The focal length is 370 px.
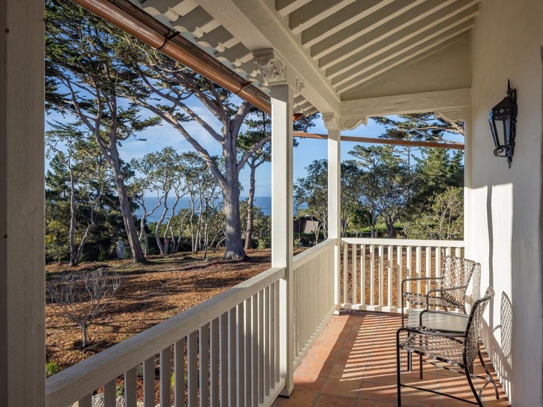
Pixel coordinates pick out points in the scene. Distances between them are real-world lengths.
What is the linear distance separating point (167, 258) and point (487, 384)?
6720 millimetres

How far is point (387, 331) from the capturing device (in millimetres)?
3899

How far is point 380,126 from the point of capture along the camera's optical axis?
381 inches

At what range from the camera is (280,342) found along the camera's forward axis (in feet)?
8.58

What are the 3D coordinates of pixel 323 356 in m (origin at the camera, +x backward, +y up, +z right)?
(-3.30, -1.36, 0.46)

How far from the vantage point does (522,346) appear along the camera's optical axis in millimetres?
2076

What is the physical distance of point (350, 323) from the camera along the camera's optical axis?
13.6 ft

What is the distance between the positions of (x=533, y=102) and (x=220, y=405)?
2185 millimetres

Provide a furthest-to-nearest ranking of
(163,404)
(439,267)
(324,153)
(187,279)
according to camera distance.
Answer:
(324,153) → (187,279) → (439,267) → (163,404)

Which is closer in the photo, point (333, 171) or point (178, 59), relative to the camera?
point (178, 59)

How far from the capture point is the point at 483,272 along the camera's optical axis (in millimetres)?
3254

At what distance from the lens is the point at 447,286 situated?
346cm

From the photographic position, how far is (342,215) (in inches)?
352

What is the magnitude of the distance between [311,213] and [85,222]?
4955mm

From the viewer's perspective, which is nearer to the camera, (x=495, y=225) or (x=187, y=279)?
(x=495, y=225)

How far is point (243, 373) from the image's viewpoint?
204 centimetres

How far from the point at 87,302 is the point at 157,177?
274 cm

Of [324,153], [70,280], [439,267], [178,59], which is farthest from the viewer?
[324,153]

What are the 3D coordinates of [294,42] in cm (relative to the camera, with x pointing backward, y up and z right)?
(-257, 111, 16)

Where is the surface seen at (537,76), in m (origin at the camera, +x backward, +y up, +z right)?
(-1.81, 0.63, 1.31)

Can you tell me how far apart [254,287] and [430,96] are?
9.99 feet

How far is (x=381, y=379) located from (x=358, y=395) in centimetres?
33

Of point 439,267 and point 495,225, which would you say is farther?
point 439,267
